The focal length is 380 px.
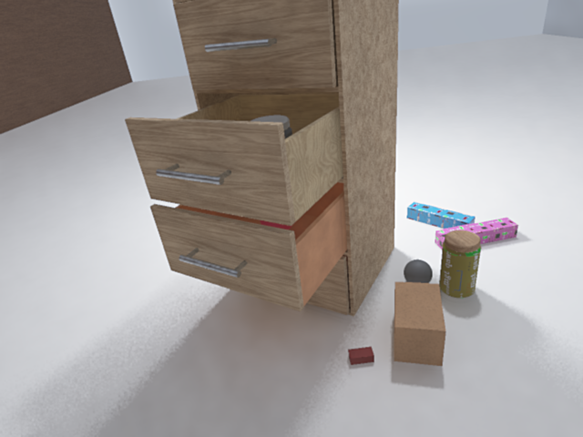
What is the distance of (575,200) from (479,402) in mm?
820

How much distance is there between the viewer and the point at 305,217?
881mm

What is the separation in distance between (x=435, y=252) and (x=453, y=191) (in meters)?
0.375

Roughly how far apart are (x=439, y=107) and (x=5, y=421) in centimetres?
228.2

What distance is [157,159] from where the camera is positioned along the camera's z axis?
2.041 ft

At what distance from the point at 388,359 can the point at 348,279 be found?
168 millimetres

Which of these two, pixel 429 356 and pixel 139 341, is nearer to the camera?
pixel 429 356

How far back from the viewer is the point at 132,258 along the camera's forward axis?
1.132m

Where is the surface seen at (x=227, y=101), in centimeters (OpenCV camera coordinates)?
(-13.6, -24.8, 80.4)

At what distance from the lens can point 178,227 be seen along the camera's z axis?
26.39 inches

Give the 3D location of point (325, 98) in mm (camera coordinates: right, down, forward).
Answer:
(66, -232, 736)

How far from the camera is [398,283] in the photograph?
75.9 cm

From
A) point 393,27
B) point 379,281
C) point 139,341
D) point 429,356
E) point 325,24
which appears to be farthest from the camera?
point 379,281

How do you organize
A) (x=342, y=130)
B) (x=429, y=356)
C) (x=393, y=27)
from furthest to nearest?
(x=393, y=27), (x=429, y=356), (x=342, y=130)

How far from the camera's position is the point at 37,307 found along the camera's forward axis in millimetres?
974

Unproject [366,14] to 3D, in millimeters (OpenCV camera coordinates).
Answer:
(123, -336, 624)

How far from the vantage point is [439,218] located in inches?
42.03

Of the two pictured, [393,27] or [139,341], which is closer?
[393,27]

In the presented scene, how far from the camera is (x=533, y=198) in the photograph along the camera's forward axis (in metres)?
1.162

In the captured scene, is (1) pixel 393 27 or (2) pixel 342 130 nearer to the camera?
(2) pixel 342 130

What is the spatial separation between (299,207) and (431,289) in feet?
1.149

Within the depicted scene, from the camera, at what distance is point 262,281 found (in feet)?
2.038

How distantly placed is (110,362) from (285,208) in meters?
0.540
